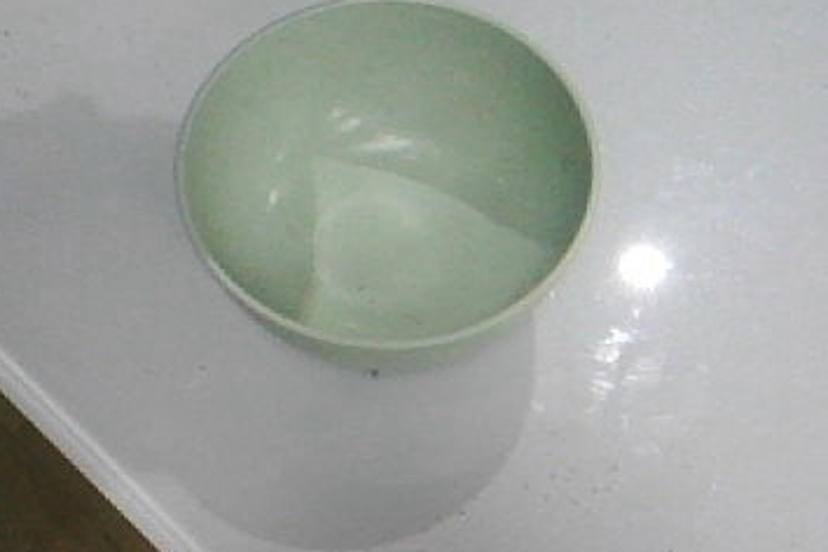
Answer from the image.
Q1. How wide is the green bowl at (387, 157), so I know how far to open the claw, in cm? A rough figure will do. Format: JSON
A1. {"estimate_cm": 13}

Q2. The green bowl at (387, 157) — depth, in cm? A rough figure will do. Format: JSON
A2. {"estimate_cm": 43}

